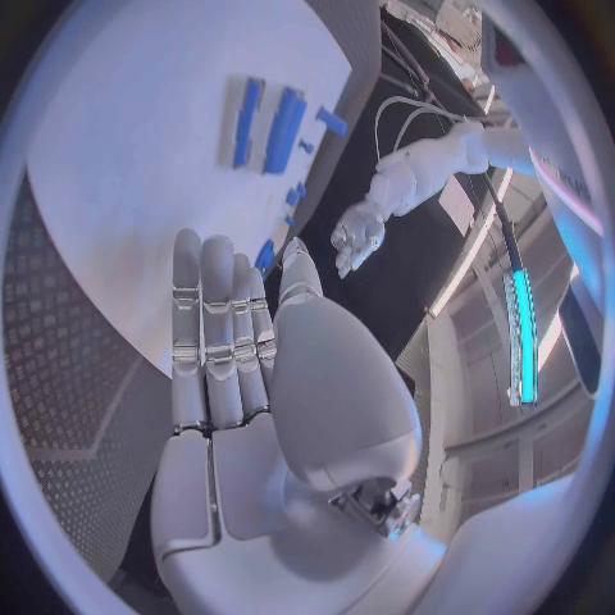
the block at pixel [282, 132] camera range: 11.2 centimeters.
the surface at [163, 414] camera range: 18.7 centimeters.
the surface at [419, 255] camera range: 95.8 centimeters.
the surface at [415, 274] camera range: 100.4 centimeters.
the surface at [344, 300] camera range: 114.1 centimeters.
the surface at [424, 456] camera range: 119.5 centimeters.
